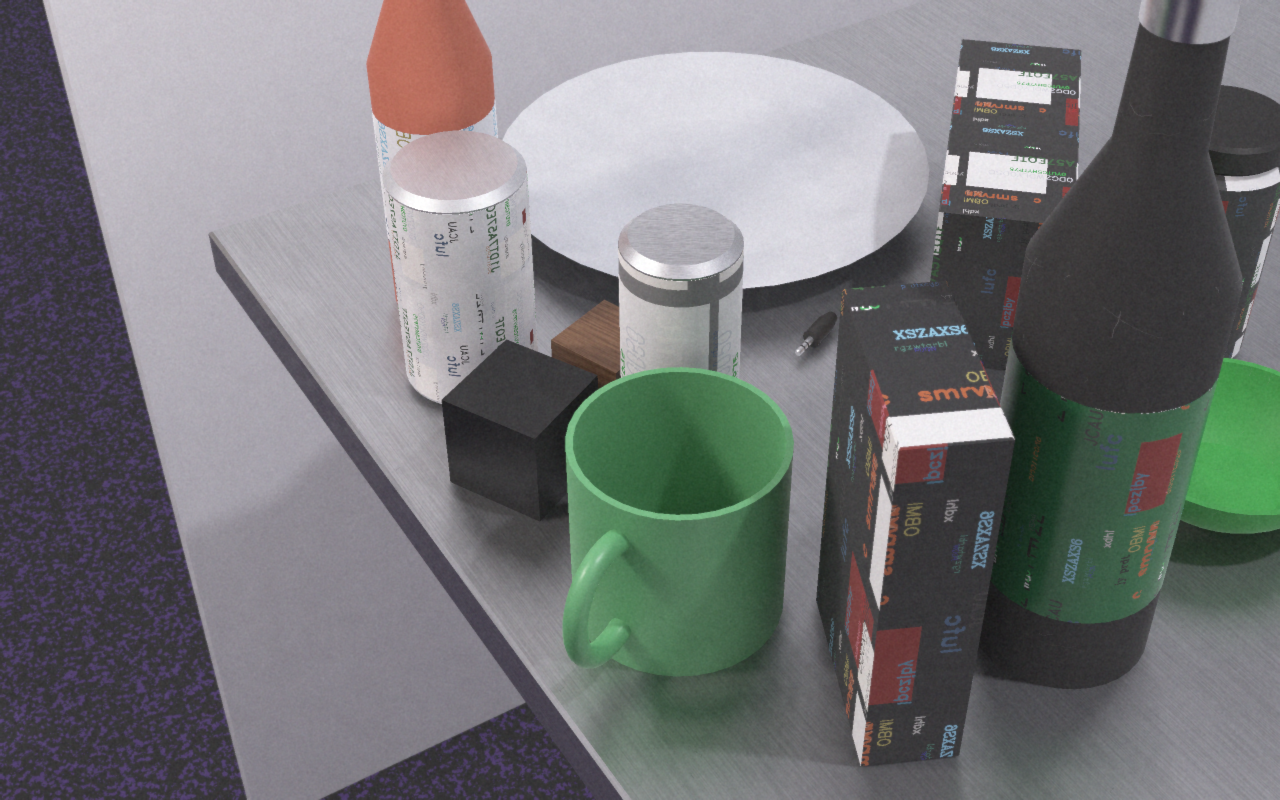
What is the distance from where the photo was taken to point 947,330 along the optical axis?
622mm

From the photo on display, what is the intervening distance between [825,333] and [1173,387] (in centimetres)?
29.0

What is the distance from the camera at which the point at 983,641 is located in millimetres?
727

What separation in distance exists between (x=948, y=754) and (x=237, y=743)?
101.5 centimetres

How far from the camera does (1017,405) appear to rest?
2.126 feet

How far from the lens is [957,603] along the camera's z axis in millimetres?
629

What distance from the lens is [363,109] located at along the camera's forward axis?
1.253 metres

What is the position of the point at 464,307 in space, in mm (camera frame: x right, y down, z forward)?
(-81, -43, 806)

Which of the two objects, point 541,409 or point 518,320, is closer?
point 541,409

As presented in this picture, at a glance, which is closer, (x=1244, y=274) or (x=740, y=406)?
(x=740, y=406)

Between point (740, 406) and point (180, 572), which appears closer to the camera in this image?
point (740, 406)

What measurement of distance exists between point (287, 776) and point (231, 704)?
0.130 m

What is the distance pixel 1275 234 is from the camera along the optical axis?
956 mm

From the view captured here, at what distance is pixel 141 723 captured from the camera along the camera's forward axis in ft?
5.713

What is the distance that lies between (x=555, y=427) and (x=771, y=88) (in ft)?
1.195

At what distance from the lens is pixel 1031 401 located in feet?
2.092

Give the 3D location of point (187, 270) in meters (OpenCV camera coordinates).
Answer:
(-0.325, -0.093, 1.251)
